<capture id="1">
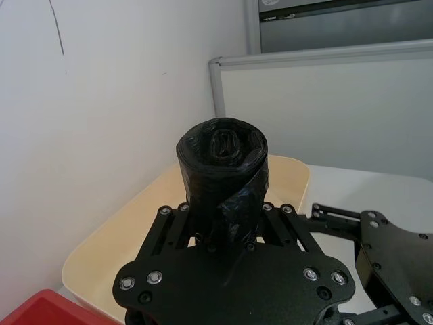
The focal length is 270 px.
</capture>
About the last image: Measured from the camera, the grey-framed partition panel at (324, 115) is 60.7 centimetres away.
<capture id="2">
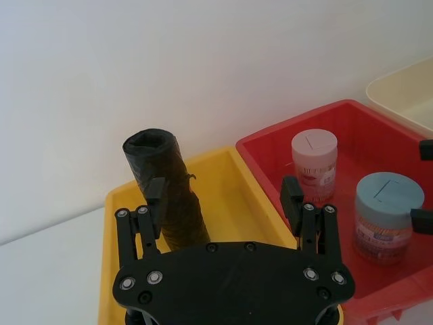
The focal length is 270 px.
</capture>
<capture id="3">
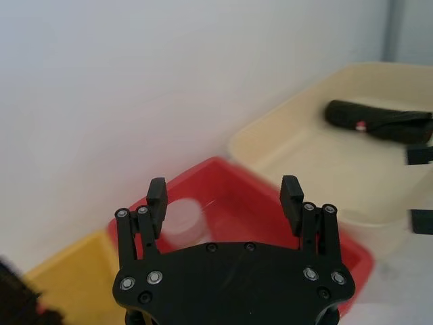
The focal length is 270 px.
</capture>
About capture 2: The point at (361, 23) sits 40.1 centimetres from the camera.
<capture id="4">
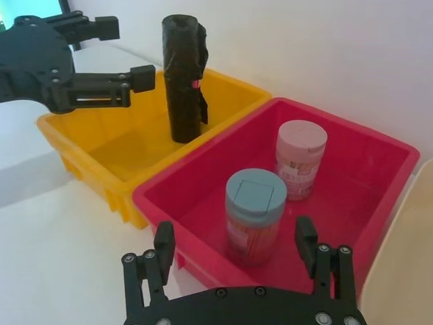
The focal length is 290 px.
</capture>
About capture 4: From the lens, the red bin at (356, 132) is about 32.2 centimetres away.
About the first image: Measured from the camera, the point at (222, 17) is 65.6 centimetres away.
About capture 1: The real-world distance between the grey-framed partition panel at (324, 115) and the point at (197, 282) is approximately 57.8 centimetres.
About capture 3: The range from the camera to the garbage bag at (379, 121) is 46.4 centimetres.
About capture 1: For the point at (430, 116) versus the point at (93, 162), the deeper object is the point at (430, 116).
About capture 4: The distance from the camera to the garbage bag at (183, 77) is 34.3 centimetres.
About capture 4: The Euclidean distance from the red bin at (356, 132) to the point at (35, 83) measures 30.6 centimetres.
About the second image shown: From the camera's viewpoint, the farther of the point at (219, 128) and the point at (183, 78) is the point at (219, 128).
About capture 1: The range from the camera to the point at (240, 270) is 12.1 centimetres.
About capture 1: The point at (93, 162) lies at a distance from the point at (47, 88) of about 13.4 centimetres.
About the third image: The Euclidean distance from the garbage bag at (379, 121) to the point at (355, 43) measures 22.6 centimetres.
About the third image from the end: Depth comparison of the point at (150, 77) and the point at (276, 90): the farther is the point at (276, 90).
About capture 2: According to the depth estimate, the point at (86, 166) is 38.8 centimetres from the camera.
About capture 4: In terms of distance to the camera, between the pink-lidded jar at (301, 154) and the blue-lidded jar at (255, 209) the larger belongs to the pink-lidded jar.
